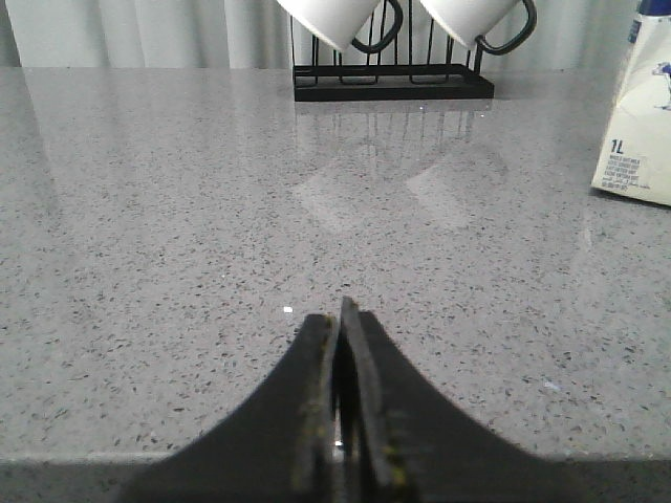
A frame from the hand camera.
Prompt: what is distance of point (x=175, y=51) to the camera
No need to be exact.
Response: 72 centimeters.

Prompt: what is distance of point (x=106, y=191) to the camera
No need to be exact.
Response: 35 centimeters.

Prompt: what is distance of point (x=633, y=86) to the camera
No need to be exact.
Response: 31 centimeters.

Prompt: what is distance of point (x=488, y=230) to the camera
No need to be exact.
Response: 31 centimeters.

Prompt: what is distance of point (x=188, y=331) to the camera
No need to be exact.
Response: 22 centimeters.

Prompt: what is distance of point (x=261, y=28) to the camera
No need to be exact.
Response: 71 centimeters.

